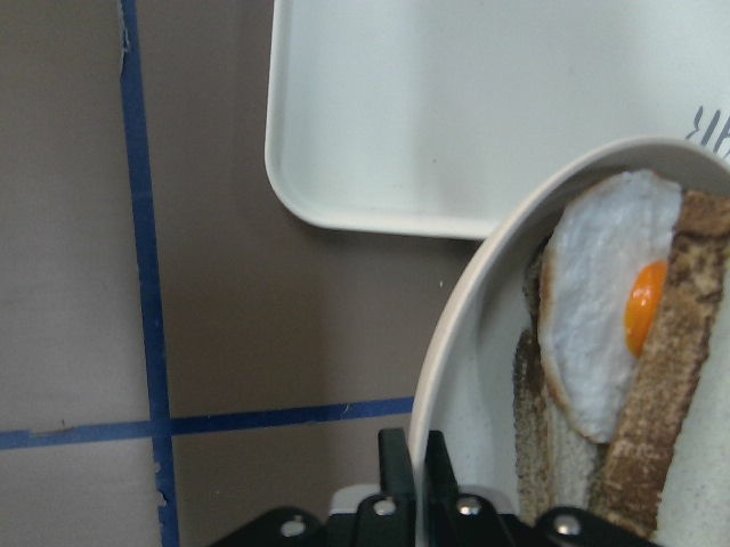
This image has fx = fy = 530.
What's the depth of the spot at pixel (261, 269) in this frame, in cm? 27.7 centimetres
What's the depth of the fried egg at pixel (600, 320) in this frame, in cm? 17.1 centimetres
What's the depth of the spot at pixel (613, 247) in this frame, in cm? 17.2 centimetres
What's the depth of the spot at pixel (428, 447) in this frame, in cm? 14.6 centimetres
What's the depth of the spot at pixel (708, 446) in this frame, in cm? 18.0 centimetres
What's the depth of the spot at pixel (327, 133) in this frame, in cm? 26.5 centimetres
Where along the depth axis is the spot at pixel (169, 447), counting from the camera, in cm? 28.8 centimetres
